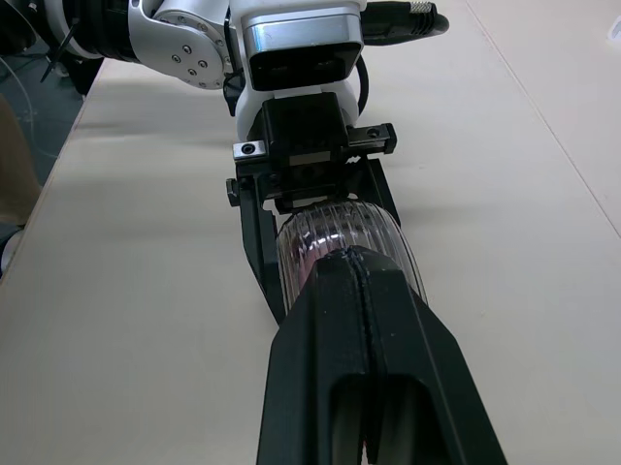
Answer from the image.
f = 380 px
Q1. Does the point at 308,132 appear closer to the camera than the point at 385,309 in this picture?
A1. nope

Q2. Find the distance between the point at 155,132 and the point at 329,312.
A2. 10.9 inches

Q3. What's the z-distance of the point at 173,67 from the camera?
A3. 9.3 inches

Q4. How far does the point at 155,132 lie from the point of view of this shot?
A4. 11.6 inches

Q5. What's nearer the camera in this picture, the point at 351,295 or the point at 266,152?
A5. the point at 351,295

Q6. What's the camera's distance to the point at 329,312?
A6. 2.6 inches

